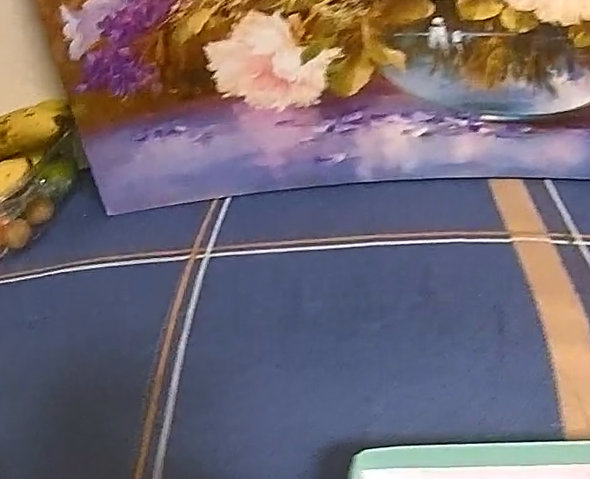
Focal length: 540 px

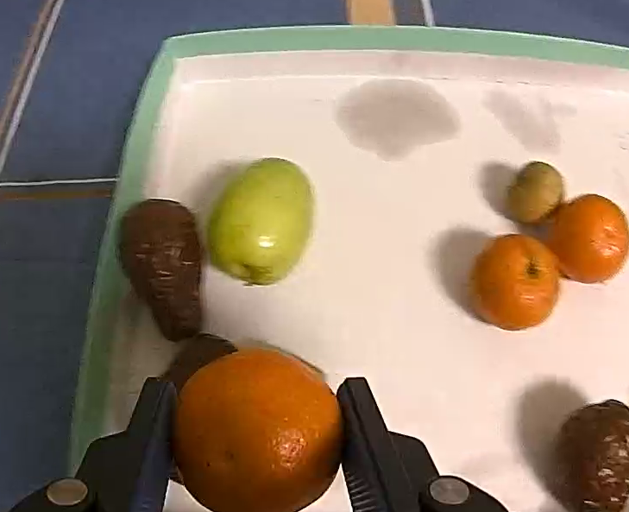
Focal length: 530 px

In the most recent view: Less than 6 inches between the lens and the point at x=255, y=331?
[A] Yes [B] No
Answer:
[B] No
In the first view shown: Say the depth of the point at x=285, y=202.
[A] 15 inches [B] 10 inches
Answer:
[A] 15 inches
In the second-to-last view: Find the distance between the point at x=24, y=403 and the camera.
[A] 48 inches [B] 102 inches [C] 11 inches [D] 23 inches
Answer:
[C] 11 inches
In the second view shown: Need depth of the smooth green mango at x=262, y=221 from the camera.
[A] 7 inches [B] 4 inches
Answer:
[A] 7 inches
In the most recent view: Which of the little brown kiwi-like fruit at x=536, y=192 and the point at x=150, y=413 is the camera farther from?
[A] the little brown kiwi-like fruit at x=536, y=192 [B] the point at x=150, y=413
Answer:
[A] the little brown kiwi-like fruit at x=536, y=192
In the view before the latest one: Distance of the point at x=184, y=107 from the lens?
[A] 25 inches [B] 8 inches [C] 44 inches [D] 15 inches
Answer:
[D] 15 inches
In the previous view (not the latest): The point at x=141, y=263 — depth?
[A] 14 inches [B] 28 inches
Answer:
[A] 14 inches
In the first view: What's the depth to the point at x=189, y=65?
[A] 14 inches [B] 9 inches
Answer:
[A] 14 inches
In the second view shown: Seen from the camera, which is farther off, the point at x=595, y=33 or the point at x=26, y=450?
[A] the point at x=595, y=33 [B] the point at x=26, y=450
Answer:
[A] the point at x=595, y=33
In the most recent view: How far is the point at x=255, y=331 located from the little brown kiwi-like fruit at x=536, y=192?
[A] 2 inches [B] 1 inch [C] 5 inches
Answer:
[C] 5 inches
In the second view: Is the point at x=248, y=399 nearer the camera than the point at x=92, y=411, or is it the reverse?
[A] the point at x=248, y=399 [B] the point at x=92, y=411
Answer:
[A] the point at x=248, y=399
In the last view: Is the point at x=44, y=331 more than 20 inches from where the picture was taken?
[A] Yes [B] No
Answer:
[B] No
